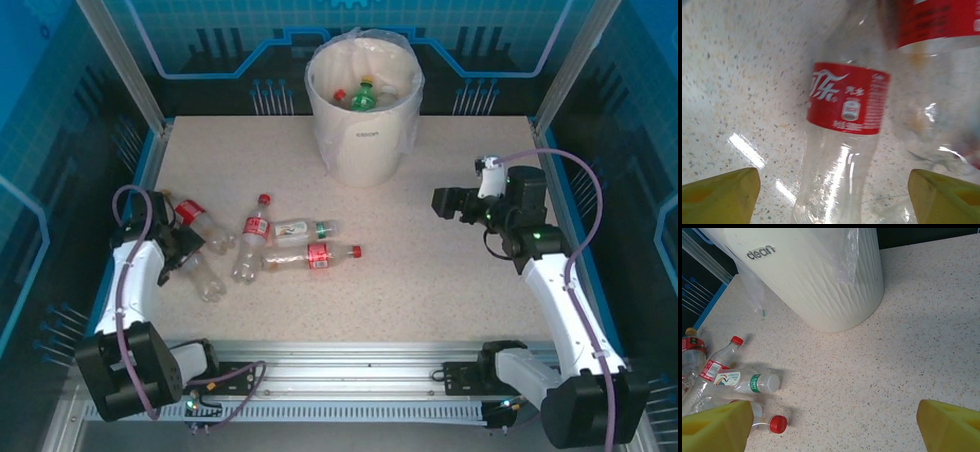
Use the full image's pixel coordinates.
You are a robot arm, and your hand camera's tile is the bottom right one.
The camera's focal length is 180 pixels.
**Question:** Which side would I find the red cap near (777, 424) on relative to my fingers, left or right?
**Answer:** left

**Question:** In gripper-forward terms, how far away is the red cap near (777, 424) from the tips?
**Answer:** around 15.3 cm

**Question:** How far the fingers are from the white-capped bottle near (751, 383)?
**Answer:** around 34.0 cm

